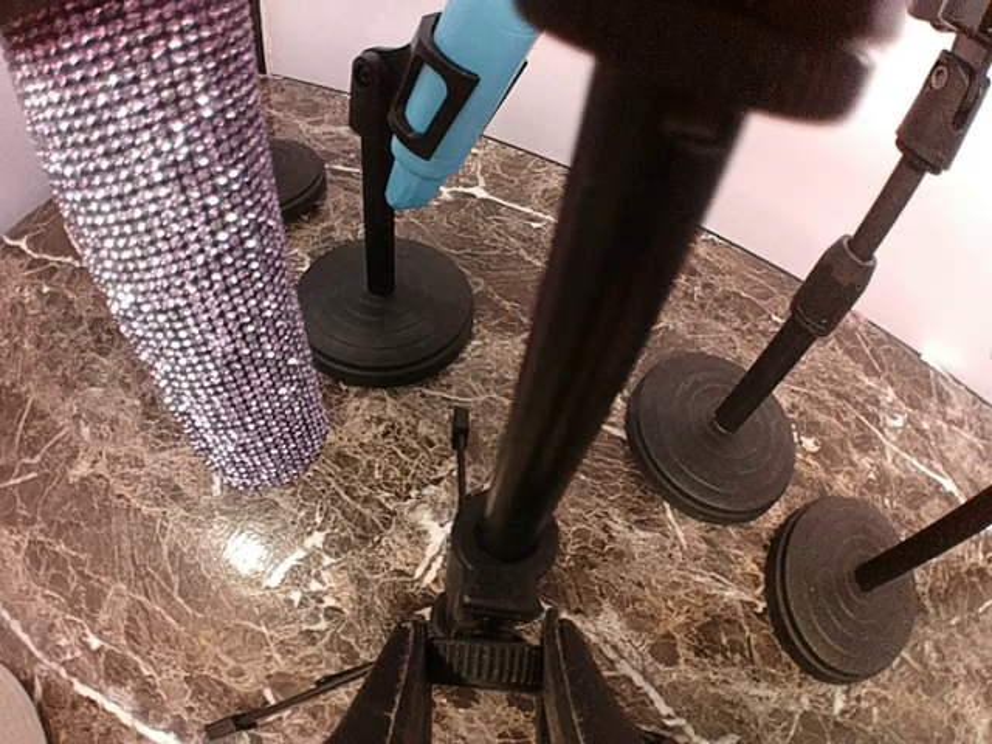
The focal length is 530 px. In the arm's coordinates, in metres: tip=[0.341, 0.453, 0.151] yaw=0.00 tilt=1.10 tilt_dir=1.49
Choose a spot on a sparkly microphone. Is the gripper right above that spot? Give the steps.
Sparkly microphone: at (135, 89)
Spot straight below the gripper: (439, 684)
Gap right in the image ≈ -0.055 m
Gap up in the image ≈ 0.045 m
Image right, in the arm's axes = (cos(yaw), sin(yaw)) = (cos(0.00), sin(0.00)) = (1.000, 0.000)
Image up, in the arm's axes = (-sin(yaw), cos(yaw)) = (0.000, 1.000)
Move = gap right · image right + gap up · image up = -0.055 · (1.000, 0.000) + 0.045 · (0.000, 1.000) = (-0.055, 0.045) m
New position = tip + move = (0.341, 0.453) + (-0.055, 0.045) = (0.286, 0.498) m
Length of the move = √((-0.055)² + 0.045²) = 0.071 m
Lined up (within 0.02 m)? 0.071 ≥ 0.02, so no
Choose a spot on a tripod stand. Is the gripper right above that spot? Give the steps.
Tripod stand: at (659, 127)
Spot straight below the gripper: (439, 684)
Gap right in the image ≈ -0.001 m
Gap up in the image ≈ 0.016 m
Image right, in the arm's axes = (cos(yaw), sin(yaw)) = (cos(0.00), sin(0.00)) = (1.000, 0.000)
Image up, in the arm's axes = (-sin(yaw), cos(yaw)) = (0.000, 1.000)
Move = gap right · image right + gap up · image up = -0.001 · (1.000, 0.000) + 0.016 · (0.000, 1.000) = (-0.001, 0.016) m
New position = tip + move = (0.341, 0.453) + (-0.001, 0.016) = (0.340, 0.469) m
Length of the move = √((-0.001)² + 0.016²) = 0.016 m
Lined up (within 0.02 m)? 0.016 < 0.02, so yes
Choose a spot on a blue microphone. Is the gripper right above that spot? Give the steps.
Blue microphone: at (484, 37)
Spot straight below the gripper: (439, 684)
Gap right in the image ≈ -0.006 m, ignoring height (the point only appears right of the landing spot because of the viewpoint)
Gap up in the image ≈ 0.157 m
Image right, in the arm's axes = (cos(yaw), sin(yaw)) = (cos(0.00), sin(0.00)) = (1.000, 0.000)
Image up, in the arm's axes = (-sin(yaw), cos(yaw)) = (0.000, 1.000)
Move = gap right · image right + gap up · image up = -0.006 · (1.000, 0.000) + 0.157 · (0.000, 1.000) = (-0.006, 0.157) m
New position = tip + move = (0.341, 0.453) + (-0.006, 0.157) = (0.335, 0.610) m
Length of the move = √((-0.006)² + 0.157²) = 0.157 m
Lined up (within 0.02 m)? 0.157 ≥ 0.02, so no
